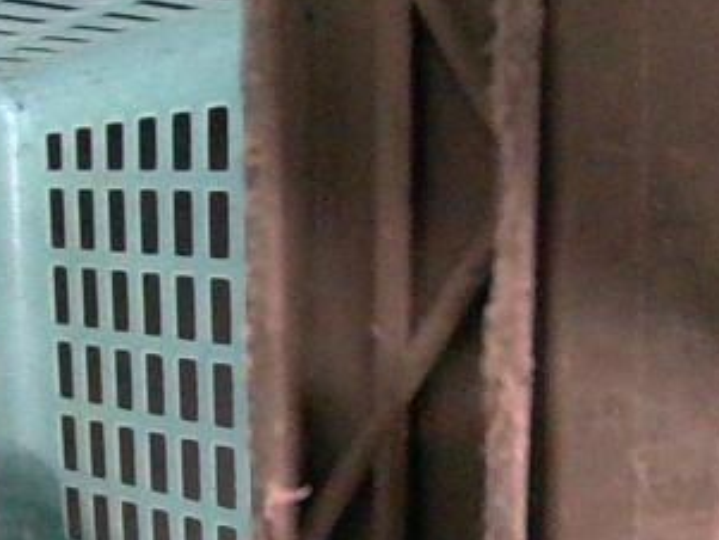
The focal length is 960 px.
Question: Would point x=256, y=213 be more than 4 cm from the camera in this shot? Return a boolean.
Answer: True

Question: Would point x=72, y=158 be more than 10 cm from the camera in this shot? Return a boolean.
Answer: True

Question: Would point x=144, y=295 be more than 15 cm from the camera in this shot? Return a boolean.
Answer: True

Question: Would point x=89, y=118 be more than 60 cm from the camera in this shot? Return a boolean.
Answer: False

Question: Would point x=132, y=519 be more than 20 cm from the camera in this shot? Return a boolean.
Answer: True

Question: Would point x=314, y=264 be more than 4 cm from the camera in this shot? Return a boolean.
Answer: True

